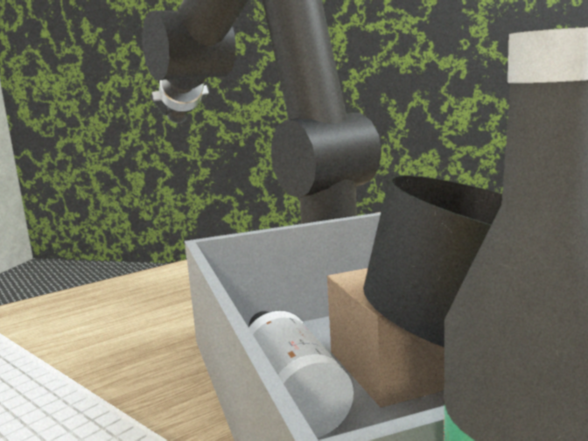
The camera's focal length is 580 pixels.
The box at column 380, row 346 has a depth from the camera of 0.49 m.
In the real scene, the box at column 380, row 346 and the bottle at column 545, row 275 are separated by 0.30 m, point to point.
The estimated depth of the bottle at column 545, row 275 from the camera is 0.20 m.
